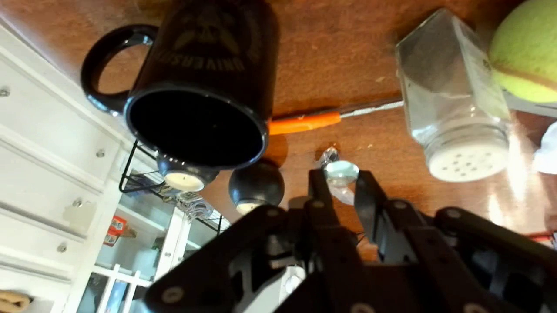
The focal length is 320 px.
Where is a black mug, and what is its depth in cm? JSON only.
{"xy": [196, 105], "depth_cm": 21.3}
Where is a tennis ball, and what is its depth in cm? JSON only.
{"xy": [523, 49], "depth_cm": 17.7}
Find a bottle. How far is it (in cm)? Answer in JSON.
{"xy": [455, 104], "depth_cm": 17.2}
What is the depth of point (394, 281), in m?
0.089
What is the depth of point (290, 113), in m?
0.309
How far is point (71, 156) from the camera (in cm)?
137.8
